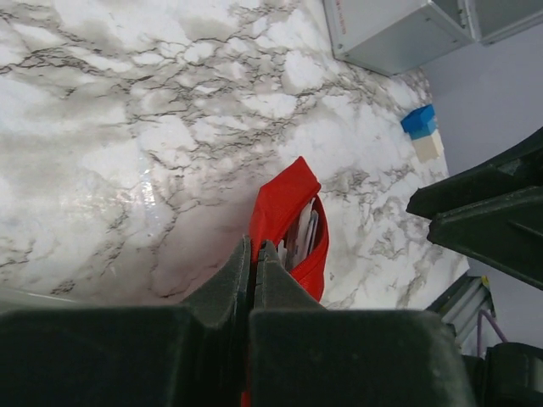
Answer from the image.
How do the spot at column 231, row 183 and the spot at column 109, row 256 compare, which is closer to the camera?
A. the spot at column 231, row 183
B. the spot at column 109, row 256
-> B
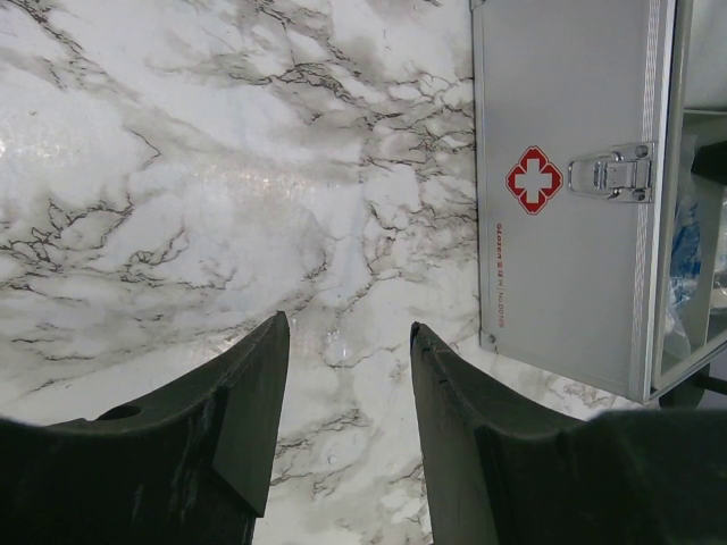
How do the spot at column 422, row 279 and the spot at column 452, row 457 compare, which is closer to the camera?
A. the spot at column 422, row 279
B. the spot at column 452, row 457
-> B
